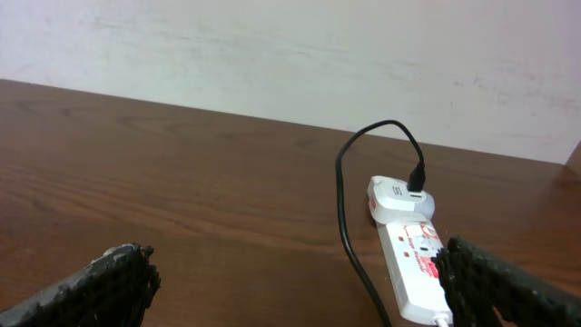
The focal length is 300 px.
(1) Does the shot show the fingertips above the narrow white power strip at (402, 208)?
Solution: No.
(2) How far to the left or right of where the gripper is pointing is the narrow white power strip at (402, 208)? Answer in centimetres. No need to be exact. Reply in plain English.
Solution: For the narrow white power strip: 13 cm to the right.
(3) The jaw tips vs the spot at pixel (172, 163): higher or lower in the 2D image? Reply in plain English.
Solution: In the 2D image, the jaw tips appear lower than the spot at pixel (172, 163).
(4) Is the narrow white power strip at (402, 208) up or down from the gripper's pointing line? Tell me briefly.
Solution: You'd move down.
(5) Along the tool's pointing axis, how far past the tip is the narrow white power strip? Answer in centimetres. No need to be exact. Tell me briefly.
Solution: 22 cm along the approach axis.
